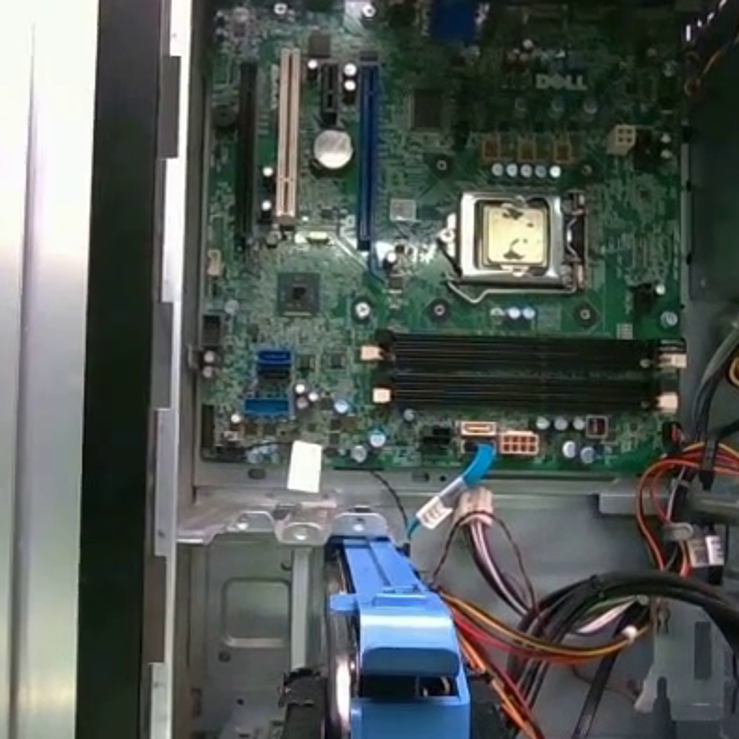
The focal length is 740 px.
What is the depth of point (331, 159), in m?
0.376
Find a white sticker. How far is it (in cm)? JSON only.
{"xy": [306, 452], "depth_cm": 33.0}
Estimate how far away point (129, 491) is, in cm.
21.9
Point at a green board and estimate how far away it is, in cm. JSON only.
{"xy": [514, 114], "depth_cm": 38.3}
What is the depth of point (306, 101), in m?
0.380
